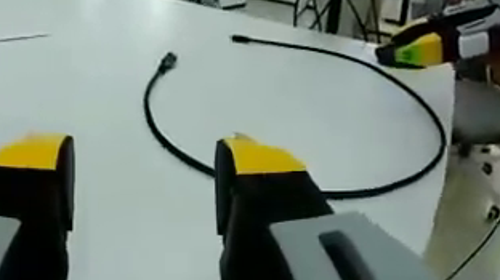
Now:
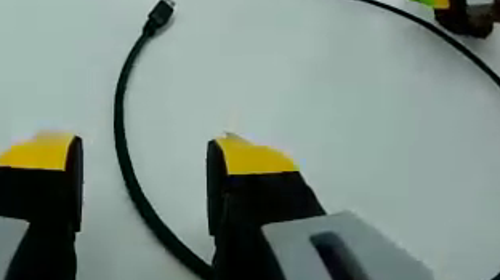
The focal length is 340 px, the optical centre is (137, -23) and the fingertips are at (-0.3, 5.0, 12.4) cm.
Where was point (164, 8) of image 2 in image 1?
[171, 57]
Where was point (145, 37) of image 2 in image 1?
[158, 75]
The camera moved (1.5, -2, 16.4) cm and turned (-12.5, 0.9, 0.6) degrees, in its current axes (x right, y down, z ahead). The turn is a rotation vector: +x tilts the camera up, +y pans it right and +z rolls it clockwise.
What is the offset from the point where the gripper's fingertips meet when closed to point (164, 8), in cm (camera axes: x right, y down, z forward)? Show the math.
Match in image 1: (171, 57)
Lens distortion: too large to triangulate
Depth ~ 28.5 cm
Right of the camera = (x - centre x) * depth / focal length = (164 - 137) * 28.5 / 340 = 2.3 cm
Down from the camera = (y - centre y) * depth / focal length = (8 - (-23)) * 28.5 / 340 = 2.6 cm
From the fingertips = (right, down, depth) - fingertips = (2.3, 2.6, 28.5) - (-0.3, 5.0, 12.4) = (2.6, -2.4, 16.1) cm
Between the fingers? no
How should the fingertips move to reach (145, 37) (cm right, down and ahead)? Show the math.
Match in image 1: (158, 75)
Lens distortion: too large to triangulate
Depth ~ 25.4 cm
Right of the camera = (x - centre x) * depth / focal length = (145 - 137) * 25.4 / 340 = 0.6 cm
Down from the camera = (y - centre y) * depth / focal length = (37 - (-23)) * 25.4 / 340 = 4.5 cm
From the fingertips = (right, down, depth) - fingertips = (0.6, 4.5, 25.4) - (-0.3, 5.0, 12.4) = (0.9, -0.5, 13.0) cm
Between the fingers? no
